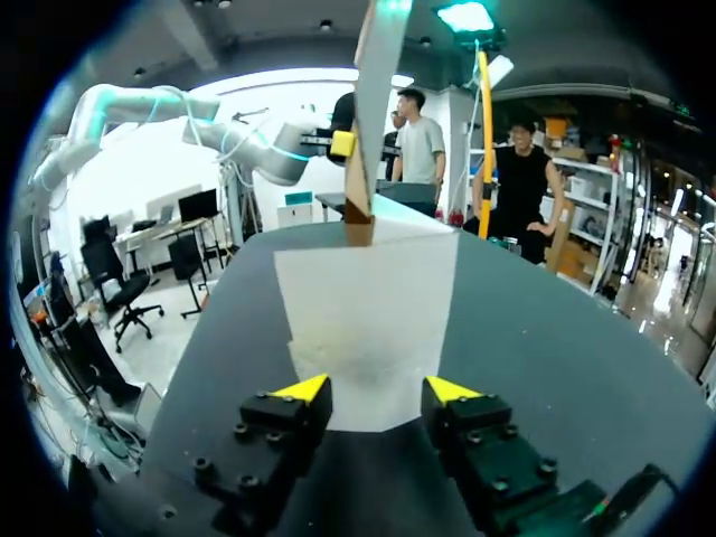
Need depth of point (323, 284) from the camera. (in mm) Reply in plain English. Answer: Point (323, 284) sits about 98 millimeters away.
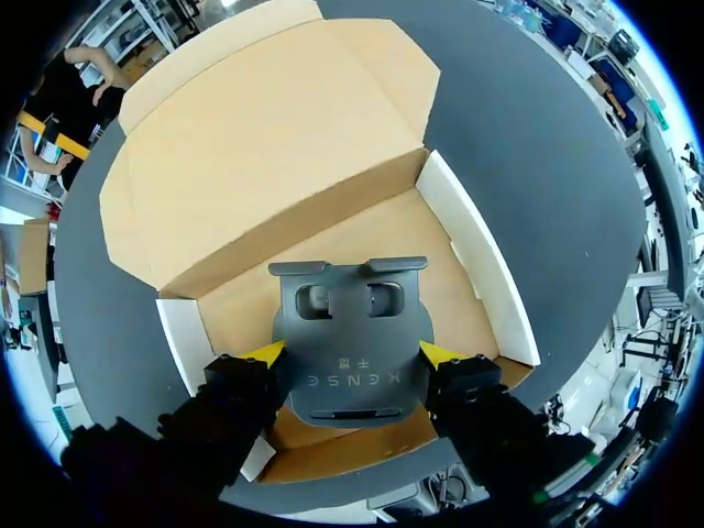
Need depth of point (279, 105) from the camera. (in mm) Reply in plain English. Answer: Point (279, 105) sits about 103 millimeters away.
